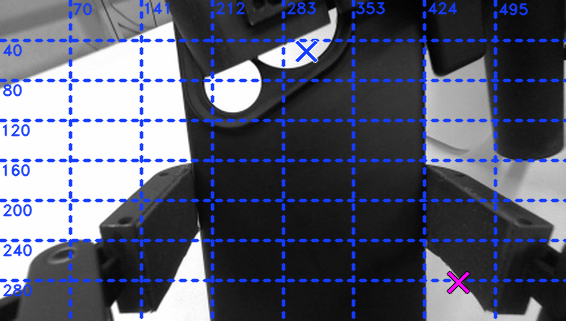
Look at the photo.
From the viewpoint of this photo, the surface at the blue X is 29.4 cm away.
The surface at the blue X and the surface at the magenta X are 23.6 cm apart.
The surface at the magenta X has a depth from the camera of 18.0 cm.
